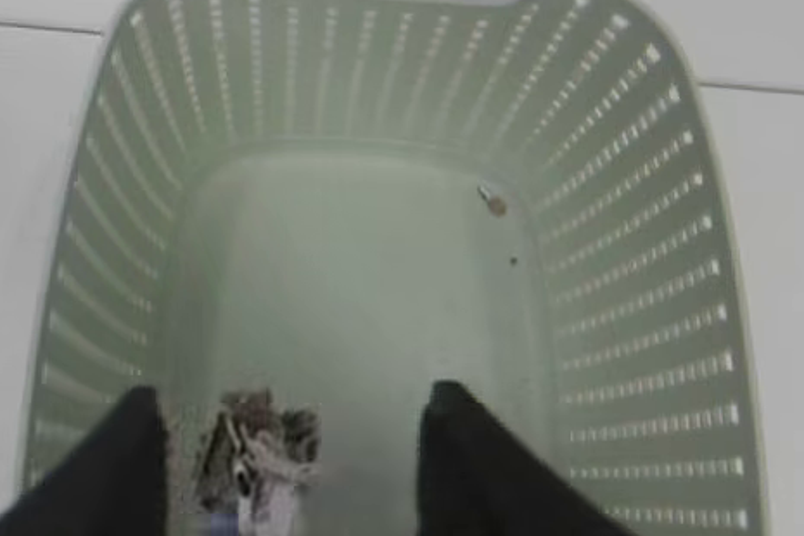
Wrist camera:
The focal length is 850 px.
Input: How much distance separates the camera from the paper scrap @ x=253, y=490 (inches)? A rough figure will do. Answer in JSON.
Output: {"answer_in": 10}
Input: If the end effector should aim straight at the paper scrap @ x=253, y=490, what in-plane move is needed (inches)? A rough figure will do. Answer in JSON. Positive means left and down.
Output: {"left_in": 0, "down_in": 4}
